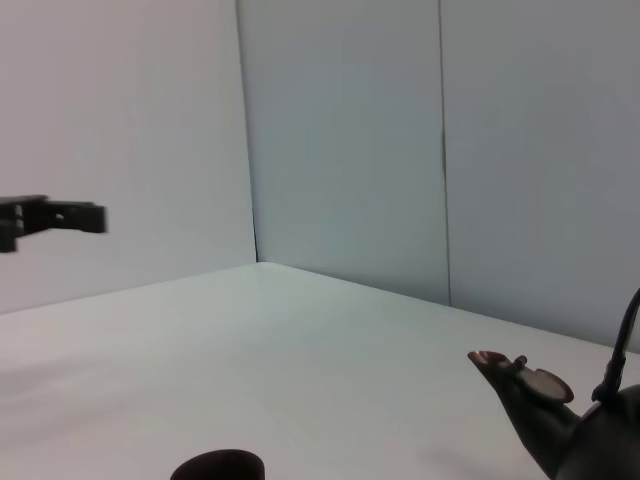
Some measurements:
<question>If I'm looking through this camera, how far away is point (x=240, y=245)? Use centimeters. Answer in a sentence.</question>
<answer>Point (x=240, y=245) has a depth from the camera of 100.4 cm.</answer>
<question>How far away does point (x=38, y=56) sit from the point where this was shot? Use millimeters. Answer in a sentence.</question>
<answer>The distance from the camera to point (x=38, y=56) is 775 mm.</answer>
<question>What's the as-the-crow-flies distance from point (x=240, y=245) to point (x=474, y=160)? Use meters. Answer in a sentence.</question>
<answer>In the real scene, point (x=240, y=245) and point (x=474, y=160) are separated by 0.462 m, point to point.</answer>
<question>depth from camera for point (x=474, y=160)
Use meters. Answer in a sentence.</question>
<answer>Seen from the camera, point (x=474, y=160) lies at a depth of 0.671 m.</answer>
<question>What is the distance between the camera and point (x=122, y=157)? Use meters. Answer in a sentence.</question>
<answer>The range from the camera to point (x=122, y=157) is 0.861 m.</answer>
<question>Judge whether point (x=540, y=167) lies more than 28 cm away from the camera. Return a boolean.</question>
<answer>true</answer>
